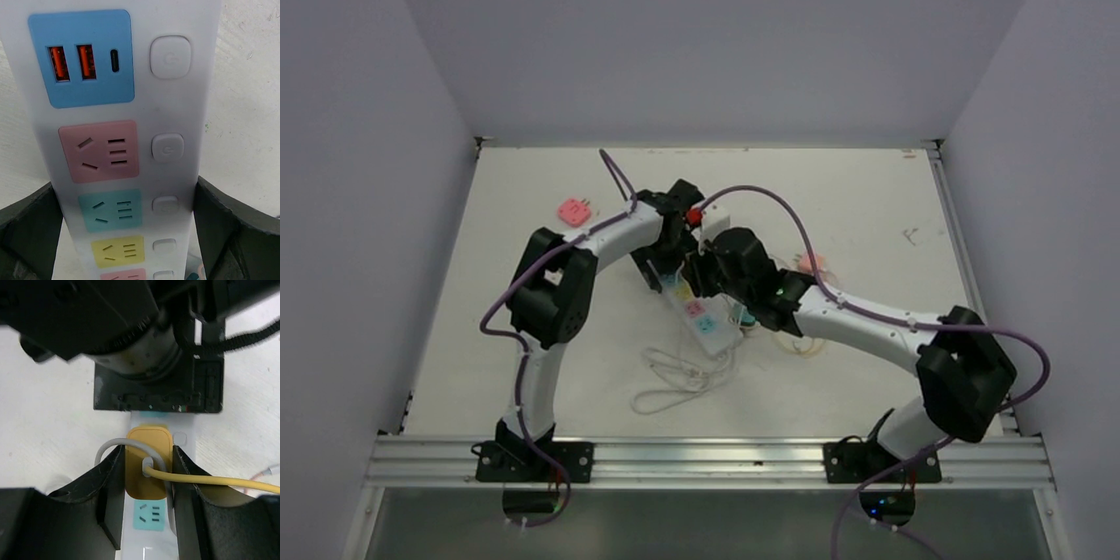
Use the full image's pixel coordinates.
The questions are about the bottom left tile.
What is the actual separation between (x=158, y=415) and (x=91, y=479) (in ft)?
0.624

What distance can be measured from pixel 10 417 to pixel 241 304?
1.079 feet

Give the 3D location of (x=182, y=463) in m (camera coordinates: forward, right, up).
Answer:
(0.109, 0.020, -0.021)

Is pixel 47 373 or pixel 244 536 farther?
pixel 47 373

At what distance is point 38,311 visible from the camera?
0.057 m

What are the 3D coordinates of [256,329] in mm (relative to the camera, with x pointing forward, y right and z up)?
(308, 161, 125)

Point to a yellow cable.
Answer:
[222,481]

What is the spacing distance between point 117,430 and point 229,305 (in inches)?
8.90

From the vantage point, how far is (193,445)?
26.6cm

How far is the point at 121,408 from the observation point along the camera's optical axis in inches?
8.47

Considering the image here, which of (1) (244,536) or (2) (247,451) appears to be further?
(2) (247,451)

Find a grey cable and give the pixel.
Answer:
(103,447)

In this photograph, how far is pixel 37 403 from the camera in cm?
33.1

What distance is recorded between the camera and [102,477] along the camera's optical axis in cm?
8.9

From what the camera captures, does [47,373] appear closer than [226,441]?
No

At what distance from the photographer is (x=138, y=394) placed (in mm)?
206

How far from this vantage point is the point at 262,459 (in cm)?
27.2

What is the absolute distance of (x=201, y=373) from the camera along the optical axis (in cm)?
20.4

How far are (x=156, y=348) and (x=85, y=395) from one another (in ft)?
0.723

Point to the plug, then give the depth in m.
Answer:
[147, 435], 0.137 m
